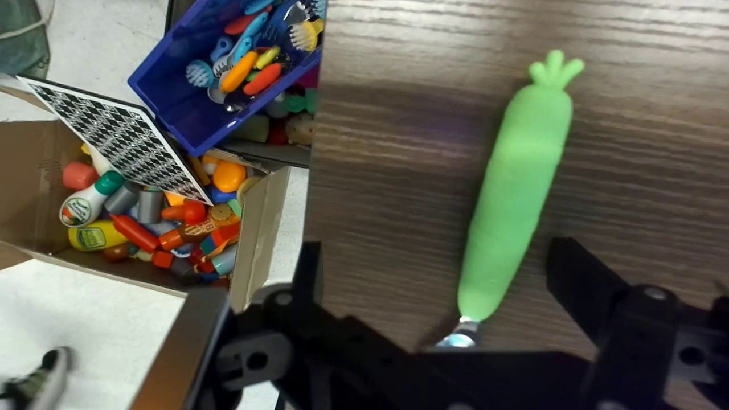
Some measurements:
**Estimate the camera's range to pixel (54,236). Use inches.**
Maybe 34.2 inches.

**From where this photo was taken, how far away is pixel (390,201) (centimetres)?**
That's 16.7 centimetres.

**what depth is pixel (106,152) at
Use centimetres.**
About 76.6 centimetres from the camera.

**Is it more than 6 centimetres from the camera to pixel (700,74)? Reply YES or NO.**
YES.

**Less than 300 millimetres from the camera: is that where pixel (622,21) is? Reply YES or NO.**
YES.

